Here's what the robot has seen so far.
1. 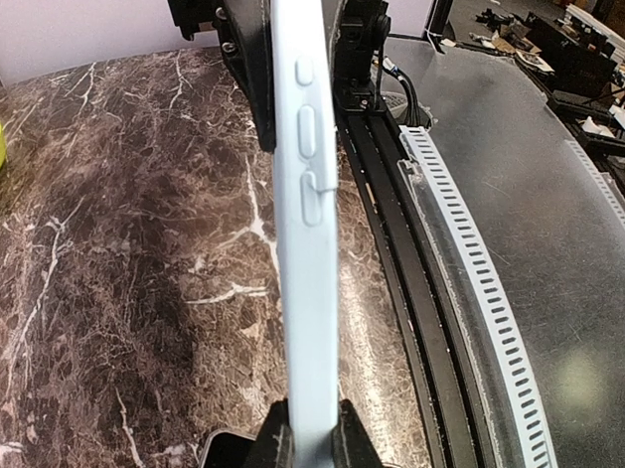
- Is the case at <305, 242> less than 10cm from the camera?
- yes
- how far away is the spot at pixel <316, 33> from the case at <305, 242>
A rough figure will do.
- The spot at pixel <316, 33> lies at a distance from the case at <305, 242> of about 5cm.
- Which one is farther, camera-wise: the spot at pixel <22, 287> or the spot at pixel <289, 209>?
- Looking at the spot at pixel <22, 287> and the spot at pixel <289, 209>, the one further back is the spot at pixel <22, 287>.
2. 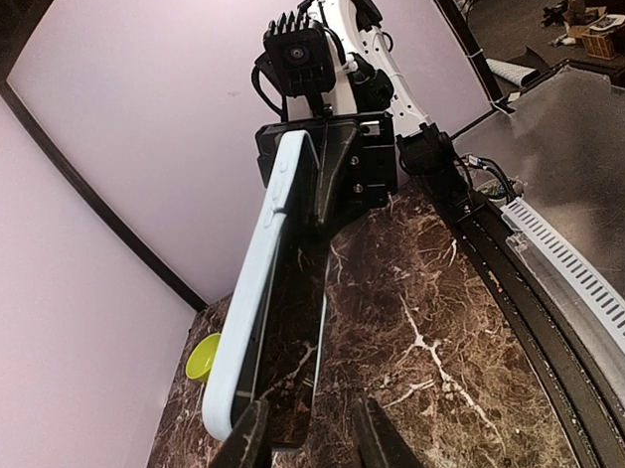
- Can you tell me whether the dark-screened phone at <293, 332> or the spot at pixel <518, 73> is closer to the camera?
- Comparing the dark-screened phone at <293, 332> and the spot at pixel <518, 73>, the smaller distance from the camera belongs to the dark-screened phone at <293, 332>.
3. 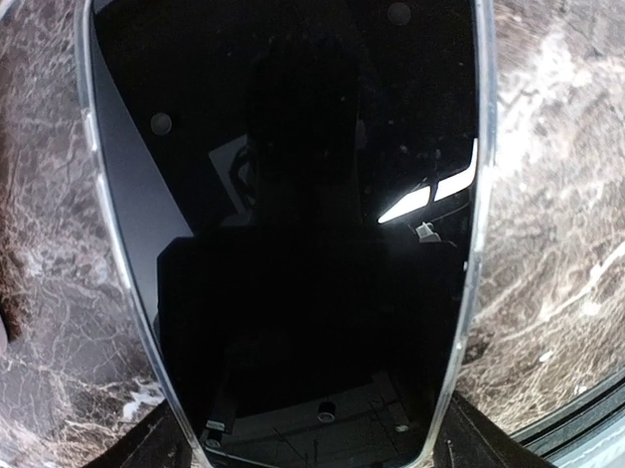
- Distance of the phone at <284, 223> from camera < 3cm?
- no
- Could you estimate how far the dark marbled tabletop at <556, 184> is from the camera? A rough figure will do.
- In camera coordinates, the dark marbled tabletop at <556, 184> has a depth of 7cm.
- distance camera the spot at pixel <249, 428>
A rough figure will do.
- Measured from the camera, the spot at pixel <249, 428> is 8cm away.
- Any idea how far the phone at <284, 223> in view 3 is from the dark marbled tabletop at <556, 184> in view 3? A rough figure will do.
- The straight-line distance between the phone at <284, 223> in view 3 and the dark marbled tabletop at <556, 184> in view 3 is 7cm.
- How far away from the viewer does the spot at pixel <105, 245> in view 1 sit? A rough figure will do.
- From the look of it, the spot at pixel <105, 245> in view 1 is 29cm from the camera.
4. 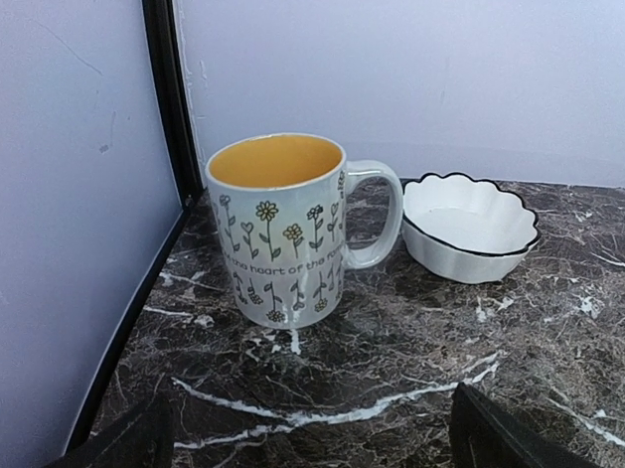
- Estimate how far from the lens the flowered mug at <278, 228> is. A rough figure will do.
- In camera coordinates, the flowered mug at <278, 228> has a depth of 18cm.
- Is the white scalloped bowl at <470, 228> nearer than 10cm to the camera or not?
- no
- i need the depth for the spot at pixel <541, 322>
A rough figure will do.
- Measured from the camera, the spot at pixel <541, 322> is 23cm away.
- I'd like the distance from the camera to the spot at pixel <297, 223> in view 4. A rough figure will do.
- The estimated depth of the spot at pixel <297, 223> in view 4 from the camera is 19cm.
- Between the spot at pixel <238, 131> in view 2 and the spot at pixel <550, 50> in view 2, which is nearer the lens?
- Comparing the spot at pixel <550, 50> in view 2 with the spot at pixel <238, 131> in view 2, the nearer to the camera is the spot at pixel <238, 131> in view 2.
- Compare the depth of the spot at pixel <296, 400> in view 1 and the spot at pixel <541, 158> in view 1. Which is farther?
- Between the spot at pixel <296, 400> in view 1 and the spot at pixel <541, 158> in view 1, the more distant from the lens is the spot at pixel <541, 158> in view 1.
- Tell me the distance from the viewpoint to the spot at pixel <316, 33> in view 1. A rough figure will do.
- From where the picture was taken, the spot at pixel <316, 33> in view 1 is about 7cm away.
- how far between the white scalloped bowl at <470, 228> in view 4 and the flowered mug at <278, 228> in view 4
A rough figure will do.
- Going straight from the white scalloped bowl at <470, 228> in view 4 to the flowered mug at <278, 228> in view 4 covers 23cm.
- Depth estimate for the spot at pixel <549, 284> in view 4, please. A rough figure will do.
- The spot at pixel <549, 284> in view 4 lies at roughly 26cm from the camera.
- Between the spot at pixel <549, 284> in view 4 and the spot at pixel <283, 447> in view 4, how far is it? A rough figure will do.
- The spot at pixel <549, 284> in view 4 lies at a distance from the spot at pixel <283, 447> in view 4 of about 27cm.
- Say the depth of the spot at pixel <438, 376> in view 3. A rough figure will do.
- The z-distance from the camera to the spot at pixel <438, 376> in view 3 is 8cm.
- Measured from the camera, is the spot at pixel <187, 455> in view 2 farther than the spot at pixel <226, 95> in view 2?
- no
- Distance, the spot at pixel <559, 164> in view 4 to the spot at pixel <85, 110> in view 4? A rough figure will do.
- distance from the spot at pixel <559, 164> in view 4 to the spot at pixel <85, 110> in view 4 is roughly 64cm
